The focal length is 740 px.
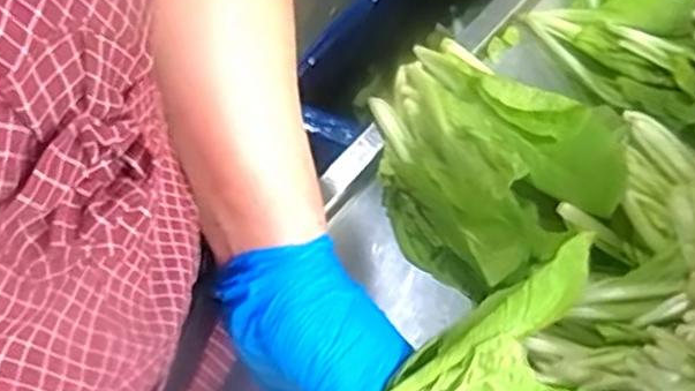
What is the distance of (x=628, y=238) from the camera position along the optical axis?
481 millimetres

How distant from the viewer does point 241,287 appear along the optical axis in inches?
13.53

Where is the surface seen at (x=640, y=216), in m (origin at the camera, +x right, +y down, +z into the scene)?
(0.184, 0.013, 0.470)

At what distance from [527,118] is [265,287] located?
0.25 meters

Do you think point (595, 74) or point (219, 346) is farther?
point (595, 74)

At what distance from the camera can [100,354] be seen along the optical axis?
25.5 cm

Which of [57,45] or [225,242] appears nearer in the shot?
[57,45]

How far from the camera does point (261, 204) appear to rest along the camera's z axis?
1.124 ft

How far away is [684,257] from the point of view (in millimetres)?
461

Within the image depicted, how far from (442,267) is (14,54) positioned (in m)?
0.39

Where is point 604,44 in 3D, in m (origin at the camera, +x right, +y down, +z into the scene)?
(0.204, -0.120, 0.590)

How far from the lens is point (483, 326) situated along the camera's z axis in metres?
0.33

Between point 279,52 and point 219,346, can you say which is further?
point 219,346

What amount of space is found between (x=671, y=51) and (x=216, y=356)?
0.41 metres

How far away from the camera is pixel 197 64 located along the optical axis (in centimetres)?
32.9

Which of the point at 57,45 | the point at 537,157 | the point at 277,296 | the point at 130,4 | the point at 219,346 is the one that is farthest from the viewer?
the point at 537,157

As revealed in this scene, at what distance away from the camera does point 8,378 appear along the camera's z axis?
225mm

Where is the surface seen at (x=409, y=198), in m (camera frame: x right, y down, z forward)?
(0.044, 0.002, 0.529)

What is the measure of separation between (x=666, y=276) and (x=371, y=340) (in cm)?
22.7

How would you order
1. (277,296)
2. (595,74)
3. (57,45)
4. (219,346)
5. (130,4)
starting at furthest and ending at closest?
(595,74) > (219,346) > (277,296) > (130,4) > (57,45)

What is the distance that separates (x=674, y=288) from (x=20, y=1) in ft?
1.35

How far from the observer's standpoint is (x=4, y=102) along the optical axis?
0.628 feet
